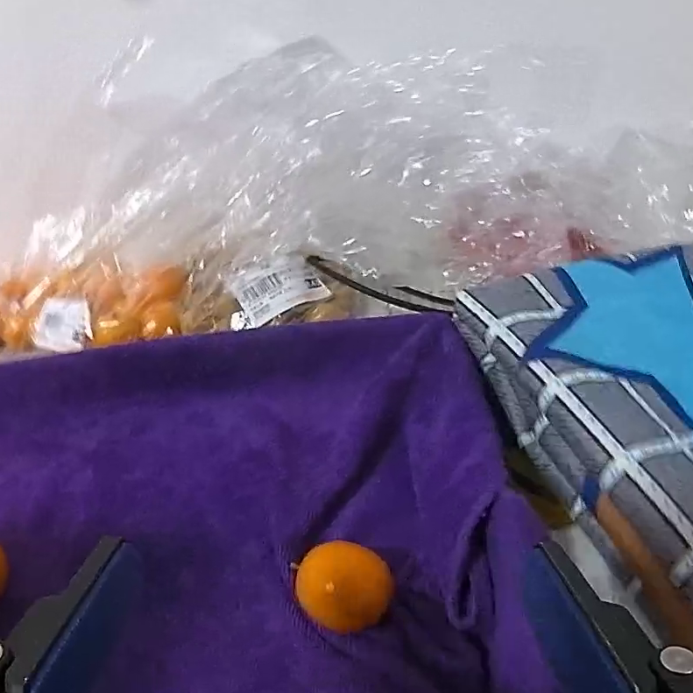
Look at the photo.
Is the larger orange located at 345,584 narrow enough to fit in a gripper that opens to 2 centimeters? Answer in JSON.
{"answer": false}

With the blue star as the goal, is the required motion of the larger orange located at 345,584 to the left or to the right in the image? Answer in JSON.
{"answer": "right"}

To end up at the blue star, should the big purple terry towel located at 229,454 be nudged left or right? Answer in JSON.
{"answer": "right"}

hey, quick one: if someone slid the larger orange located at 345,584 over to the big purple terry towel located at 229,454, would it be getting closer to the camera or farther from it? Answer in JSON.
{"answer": "farther"}

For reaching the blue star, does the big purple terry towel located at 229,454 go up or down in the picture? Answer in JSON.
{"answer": "up"}

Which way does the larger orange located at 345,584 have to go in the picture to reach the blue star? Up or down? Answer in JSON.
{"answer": "up"}

